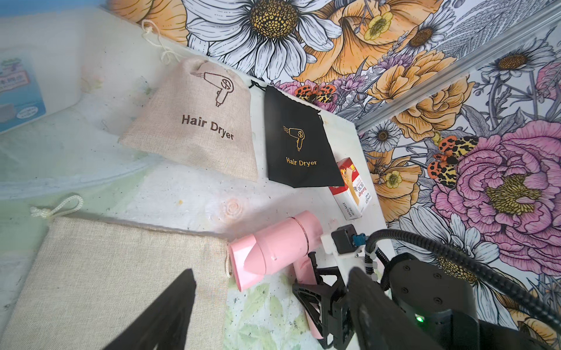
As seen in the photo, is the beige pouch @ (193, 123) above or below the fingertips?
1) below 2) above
2
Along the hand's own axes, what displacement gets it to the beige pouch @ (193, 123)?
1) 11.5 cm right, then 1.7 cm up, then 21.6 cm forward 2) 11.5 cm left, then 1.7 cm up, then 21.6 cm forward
2
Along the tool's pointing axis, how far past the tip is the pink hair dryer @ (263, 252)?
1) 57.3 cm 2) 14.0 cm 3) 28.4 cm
2
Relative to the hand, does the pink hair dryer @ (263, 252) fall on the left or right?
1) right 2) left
2
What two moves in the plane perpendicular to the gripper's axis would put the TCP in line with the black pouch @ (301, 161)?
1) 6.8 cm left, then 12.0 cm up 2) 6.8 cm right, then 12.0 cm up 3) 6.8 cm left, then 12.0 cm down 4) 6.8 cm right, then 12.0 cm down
4
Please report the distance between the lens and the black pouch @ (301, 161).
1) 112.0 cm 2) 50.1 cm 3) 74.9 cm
2
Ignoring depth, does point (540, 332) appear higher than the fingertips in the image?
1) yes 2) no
2
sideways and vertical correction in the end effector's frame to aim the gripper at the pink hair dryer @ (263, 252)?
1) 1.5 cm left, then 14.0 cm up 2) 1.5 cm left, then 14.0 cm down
2
